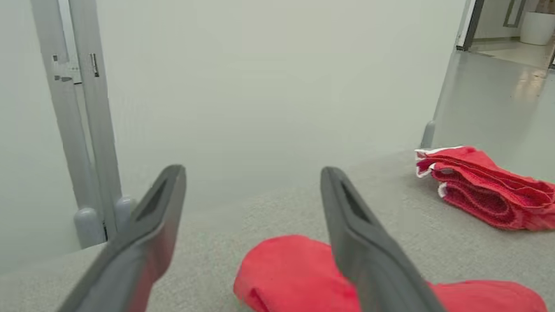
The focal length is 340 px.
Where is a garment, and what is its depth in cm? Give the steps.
Location: (507, 199)
Edge pixels: (488, 222), (509, 172)
Size in pixels = sqrt((509 - 488)**2 + (222 - 172)**2) = 54 px
True size ~ 6.1 cm
Distance from the camera = focal length * true size / size in pixels = 340 * 6.1 / 54 = 38.4 cm
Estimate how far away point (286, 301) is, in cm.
18.3
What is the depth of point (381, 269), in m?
0.071
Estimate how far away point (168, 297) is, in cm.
27.5
